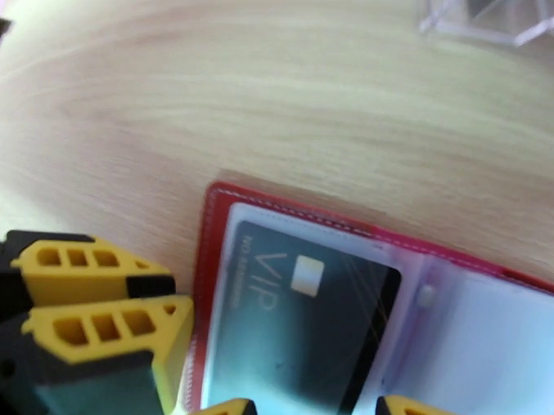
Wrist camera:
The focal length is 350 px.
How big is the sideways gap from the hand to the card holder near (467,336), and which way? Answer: From here, 44 mm to the right.
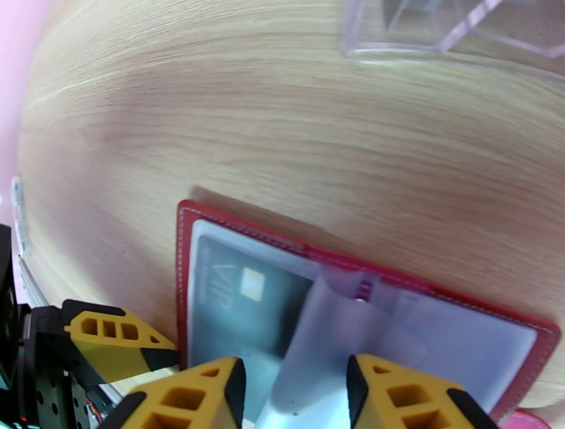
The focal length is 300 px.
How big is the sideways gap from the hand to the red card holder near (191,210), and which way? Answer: From here, 45 mm to the left.
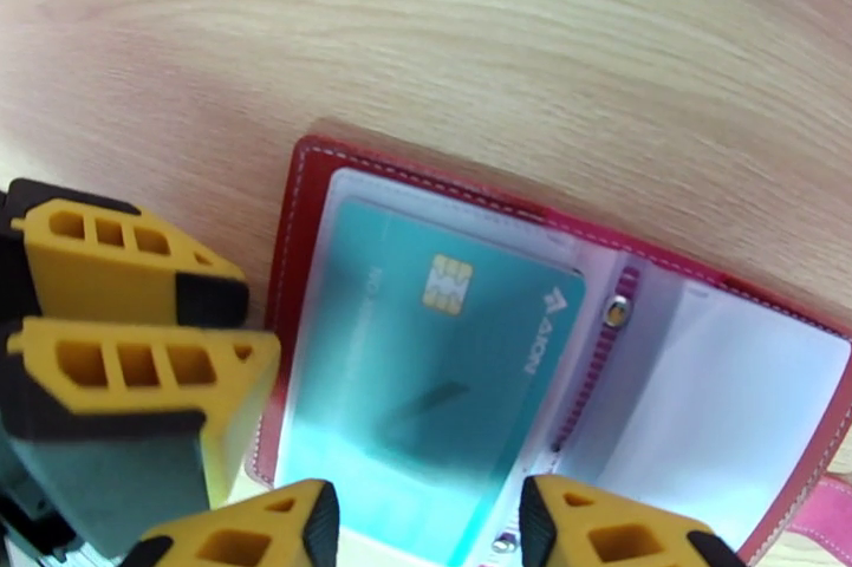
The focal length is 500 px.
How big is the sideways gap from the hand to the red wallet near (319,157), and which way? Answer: From here, 27 mm to the left.
